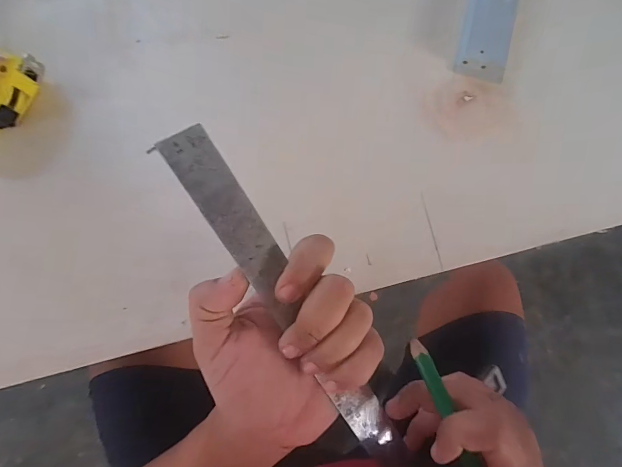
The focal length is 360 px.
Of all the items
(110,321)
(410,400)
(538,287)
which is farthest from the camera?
(538,287)

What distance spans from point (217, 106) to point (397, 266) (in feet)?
0.67

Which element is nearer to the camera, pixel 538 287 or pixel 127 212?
pixel 127 212

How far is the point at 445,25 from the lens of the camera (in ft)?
1.03

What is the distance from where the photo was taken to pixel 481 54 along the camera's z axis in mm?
303

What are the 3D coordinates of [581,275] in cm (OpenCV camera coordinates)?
(68.8, 10.8, 82.8)

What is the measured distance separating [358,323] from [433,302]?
0.37 m

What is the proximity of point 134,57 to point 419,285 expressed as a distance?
2.332ft

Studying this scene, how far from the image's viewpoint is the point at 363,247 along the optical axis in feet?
0.98

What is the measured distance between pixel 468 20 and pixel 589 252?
0.81 metres

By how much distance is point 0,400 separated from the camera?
876 mm

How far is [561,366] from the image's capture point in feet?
2.64

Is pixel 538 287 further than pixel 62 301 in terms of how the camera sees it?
Yes

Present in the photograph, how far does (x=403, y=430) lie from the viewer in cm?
27.6

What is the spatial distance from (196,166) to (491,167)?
238 mm

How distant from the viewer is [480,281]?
1.586ft

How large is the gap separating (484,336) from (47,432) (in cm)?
94.2

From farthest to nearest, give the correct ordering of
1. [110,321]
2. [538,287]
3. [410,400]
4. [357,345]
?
[538,287] → [110,321] → [410,400] → [357,345]

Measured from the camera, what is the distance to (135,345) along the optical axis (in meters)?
0.29

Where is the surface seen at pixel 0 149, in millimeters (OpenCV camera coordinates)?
(-240, -66, 321)

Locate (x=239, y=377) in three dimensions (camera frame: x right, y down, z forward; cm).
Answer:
(-3.8, 8.2, 21.1)

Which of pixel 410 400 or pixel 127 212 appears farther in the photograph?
pixel 127 212

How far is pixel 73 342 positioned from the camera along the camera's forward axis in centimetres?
30.4
